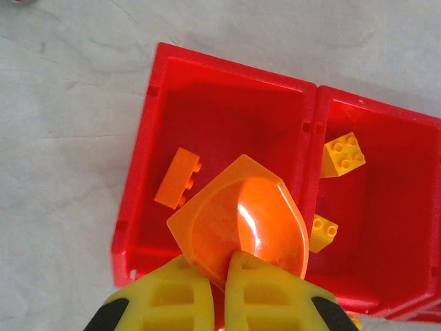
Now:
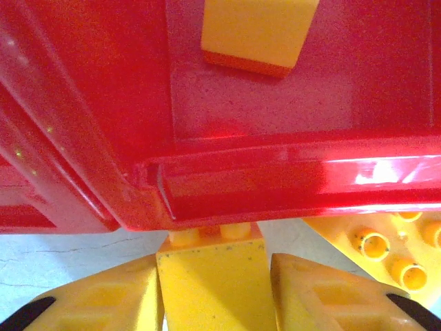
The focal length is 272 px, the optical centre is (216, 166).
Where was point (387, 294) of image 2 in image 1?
on the gripper
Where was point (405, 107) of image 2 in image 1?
[348, 269]
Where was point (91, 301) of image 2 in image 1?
on the gripper
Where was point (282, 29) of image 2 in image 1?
[319, 245]
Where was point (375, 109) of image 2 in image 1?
[338, 268]
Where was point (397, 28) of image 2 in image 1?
[349, 241]
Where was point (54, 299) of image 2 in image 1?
on the gripper
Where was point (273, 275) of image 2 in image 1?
on the gripper
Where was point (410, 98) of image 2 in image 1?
[350, 267]
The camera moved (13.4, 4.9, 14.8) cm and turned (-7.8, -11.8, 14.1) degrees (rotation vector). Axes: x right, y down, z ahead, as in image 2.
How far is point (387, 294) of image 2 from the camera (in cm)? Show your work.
Match in image 1: it moves with the camera, so can't triangulate
Depth by eye ≈ 6.3 cm
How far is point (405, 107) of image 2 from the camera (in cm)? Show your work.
Match in image 1: (348, 269)
Lens distortion: small
With the camera's turn undone = (348, 269) rotated by (7.8, 11.8, -14.1) degrees = (439, 195)
Disparity in y = 195 − 107 = 88 px
Pixels from centre = 195 − 166 = 29 px
Depth = (focal length × move down − pixels from centre × move ahead) / disparity = (272 × 4.9 − 29 × 14.8) / 88 = (1332.8 − 429.2) / 88 = 903.6 / 88 = 10.3 cm
